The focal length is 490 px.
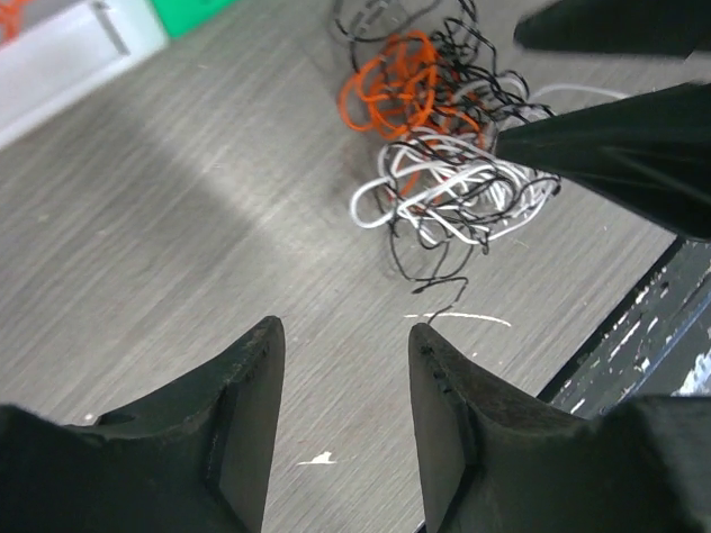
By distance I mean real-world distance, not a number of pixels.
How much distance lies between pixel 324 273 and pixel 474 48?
14.3 centimetres

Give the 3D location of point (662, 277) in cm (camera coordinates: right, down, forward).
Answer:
(23.0, 0.8, 36.3)

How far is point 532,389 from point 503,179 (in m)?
0.16

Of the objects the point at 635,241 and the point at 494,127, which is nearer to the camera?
the point at 494,127

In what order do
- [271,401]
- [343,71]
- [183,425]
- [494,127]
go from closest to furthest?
[183,425] < [271,401] < [343,71] < [494,127]

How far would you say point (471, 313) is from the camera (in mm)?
301

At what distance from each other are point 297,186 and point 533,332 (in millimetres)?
191

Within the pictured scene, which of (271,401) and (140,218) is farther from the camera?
(140,218)

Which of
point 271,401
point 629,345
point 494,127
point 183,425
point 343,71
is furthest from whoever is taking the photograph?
point 629,345

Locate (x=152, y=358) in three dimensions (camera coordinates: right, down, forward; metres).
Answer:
(-0.098, 0.044, 0.231)

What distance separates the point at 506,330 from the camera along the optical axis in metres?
0.32

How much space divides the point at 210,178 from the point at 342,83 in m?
0.08

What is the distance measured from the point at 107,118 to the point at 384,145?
0.13 metres

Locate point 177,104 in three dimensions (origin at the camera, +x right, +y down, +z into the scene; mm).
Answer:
(-77, -71, 210)

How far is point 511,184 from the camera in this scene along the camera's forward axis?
0.880 ft

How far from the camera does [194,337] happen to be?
23.7 cm

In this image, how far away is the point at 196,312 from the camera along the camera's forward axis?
0.23 metres

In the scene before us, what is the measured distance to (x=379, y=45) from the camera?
0.24m

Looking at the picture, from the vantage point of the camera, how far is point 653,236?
34.9 centimetres

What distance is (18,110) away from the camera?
159mm

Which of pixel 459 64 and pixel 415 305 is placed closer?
pixel 459 64

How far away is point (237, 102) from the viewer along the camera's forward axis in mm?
219

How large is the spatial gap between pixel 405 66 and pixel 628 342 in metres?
0.27
